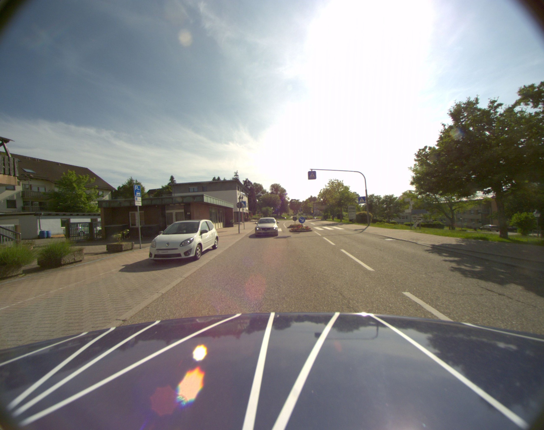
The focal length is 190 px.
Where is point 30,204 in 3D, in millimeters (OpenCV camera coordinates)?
(-39785, -2135, 31403)

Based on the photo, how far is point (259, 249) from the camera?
955 cm

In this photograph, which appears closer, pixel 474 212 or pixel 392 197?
pixel 392 197

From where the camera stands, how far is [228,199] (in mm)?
40251

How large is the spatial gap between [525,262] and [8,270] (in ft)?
48.5

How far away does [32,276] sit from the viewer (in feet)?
20.0

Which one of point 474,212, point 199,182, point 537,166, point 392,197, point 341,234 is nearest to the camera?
point 537,166

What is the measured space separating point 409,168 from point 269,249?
53409 mm

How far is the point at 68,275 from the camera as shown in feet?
19.9

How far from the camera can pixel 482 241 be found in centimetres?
860

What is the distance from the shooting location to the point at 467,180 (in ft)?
29.3

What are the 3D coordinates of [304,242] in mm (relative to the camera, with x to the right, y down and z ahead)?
(1879, 1510, 11376)

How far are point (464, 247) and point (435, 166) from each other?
400cm

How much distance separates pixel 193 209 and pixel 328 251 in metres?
13.4

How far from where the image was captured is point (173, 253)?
20.5 feet

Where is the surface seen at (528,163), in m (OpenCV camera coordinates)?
(10.07, -2.12, 7.51)

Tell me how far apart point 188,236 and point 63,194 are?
120 feet

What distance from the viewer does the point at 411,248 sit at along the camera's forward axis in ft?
28.4

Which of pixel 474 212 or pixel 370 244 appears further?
pixel 474 212

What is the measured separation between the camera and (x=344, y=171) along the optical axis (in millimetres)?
19903

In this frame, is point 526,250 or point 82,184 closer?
point 526,250

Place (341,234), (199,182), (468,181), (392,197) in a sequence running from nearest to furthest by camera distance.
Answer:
(468,181)
(341,234)
(199,182)
(392,197)

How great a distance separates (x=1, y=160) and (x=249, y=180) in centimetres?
6823
